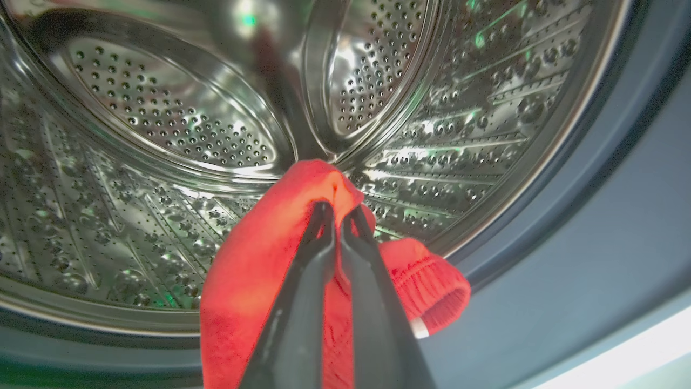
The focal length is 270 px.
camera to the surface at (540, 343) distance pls 5.6 inches.
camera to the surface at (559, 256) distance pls 5.8 inches.
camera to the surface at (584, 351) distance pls 5.0 inches.
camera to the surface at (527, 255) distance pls 6.4 inches.
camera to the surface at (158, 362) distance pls 6.0 inches.
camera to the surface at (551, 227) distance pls 6.1 inches.
